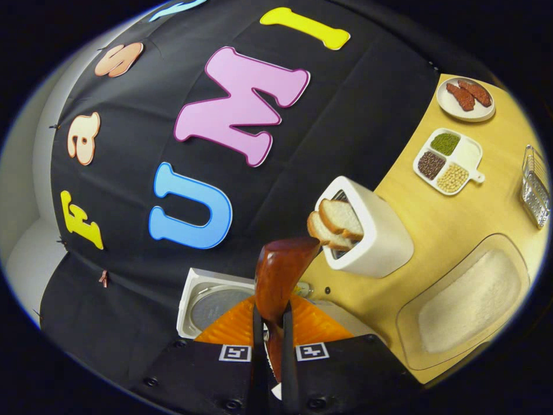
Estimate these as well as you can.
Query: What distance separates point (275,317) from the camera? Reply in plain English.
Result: I'd estimate 10.0 centimetres.
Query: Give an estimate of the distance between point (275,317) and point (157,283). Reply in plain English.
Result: Around 85.2 centimetres.
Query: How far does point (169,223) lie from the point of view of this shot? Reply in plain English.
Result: It's 60.5 centimetres away.
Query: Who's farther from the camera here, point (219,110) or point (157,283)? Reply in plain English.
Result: It would be point (157,283).
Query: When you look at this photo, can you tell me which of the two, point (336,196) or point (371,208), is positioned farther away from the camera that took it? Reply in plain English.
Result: That's point (336,196).
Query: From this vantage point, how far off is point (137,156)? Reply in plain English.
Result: I'd say 47.8 centimetres.
